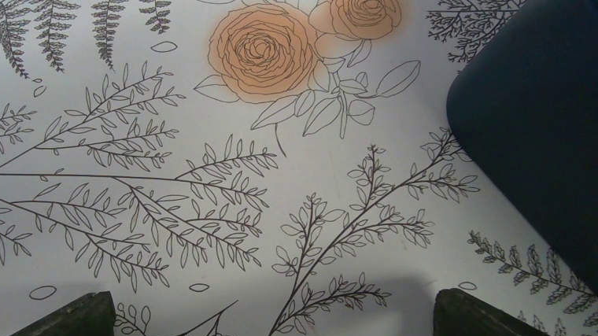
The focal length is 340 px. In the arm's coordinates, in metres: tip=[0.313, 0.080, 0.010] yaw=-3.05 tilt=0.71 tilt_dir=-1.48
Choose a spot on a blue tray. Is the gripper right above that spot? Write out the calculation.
Blue tray: pixel (536, 133)
Going straight down, the gripper lands at: (272, 310)
Offset right in the picture ~ 0.067 m
Offset up in the picture ~ 0.043 m
Picture right, in the arm's axes = (cos(yaw), sin(yaw)) = (cos(-3.05), sin(-3.05)) = (-0.996, -0.091)
Picture up, in the arm's axes = (-sin(yaw), cos(yaw)) = (0.091, -0.996)
Move = offset right * picture right + offset up * picture up = 0.067 * (-0.996, -0.091) + 0.043 * (0.091, -0.996) = (-0.063, -0.049) m
Target = tip + move = (0.313, 0.080) + (-0.063, -0.049) = (0.250, 0.031) m
Length of the move = sqrt((-0.063)**2 + (-0.049)**2) = 0.080 m
Lined up (within 0.02 m)? 0.080 >= 0.02, so no
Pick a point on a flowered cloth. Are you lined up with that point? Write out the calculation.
Flowered cloth: pixel (167, 197)
Going straight down, the gripper lands at: (272, 310)
Offset right in the picture ~ -0.033 m
Offset up in the picture ~ 0.034 m
Picture right, in the arm's axes = (cos(yaw), sin(yaw)) = (cos(-3.05), sin(-3.05)) = (-0.996, -0.091)
Picture up, in the arm's axes = (-sin(yaw), cos(yaw)) = (0.091, -0.996)
Move = offset right * picture right + offset up * picture up = -0.033 * (-0.996, -0.091) + 0.034 * (0.091, -0.996) = (0.036, -0.031) m
Target = tip + move = (0.313, 0.080) + (0.036, -0.031) = (0.349, 0.049) m
Length of the move = sqrt(0.036**2 + (-0.031)**2) = 0.048 m
Lined up (within 0.02 m)? 0.048 >= 0.02, so no
